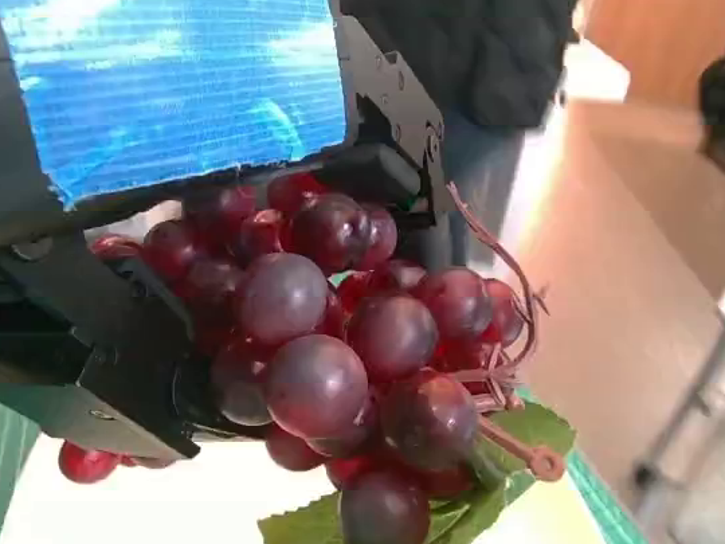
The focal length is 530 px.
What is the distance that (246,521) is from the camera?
10.40 inches

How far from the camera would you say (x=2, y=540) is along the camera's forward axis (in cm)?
18.9

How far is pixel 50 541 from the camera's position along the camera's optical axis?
0.683 ft

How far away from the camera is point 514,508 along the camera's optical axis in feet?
0.85

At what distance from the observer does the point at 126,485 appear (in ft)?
0.86

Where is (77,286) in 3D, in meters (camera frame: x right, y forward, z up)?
(-0.040, 0.074, -0.002)

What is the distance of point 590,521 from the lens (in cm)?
23.3

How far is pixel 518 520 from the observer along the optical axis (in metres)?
0.26

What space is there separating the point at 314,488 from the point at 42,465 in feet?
0.43

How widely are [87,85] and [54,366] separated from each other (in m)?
0.05

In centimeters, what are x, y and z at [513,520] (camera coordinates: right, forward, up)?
(7.2, 25.6, -11.9)

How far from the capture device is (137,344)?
8.9 cm

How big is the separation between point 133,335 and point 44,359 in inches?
0.54

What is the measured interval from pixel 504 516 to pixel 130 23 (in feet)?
0.89

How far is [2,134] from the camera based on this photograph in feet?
0.16

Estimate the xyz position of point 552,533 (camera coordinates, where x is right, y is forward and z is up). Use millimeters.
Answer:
(85, 240, -118)
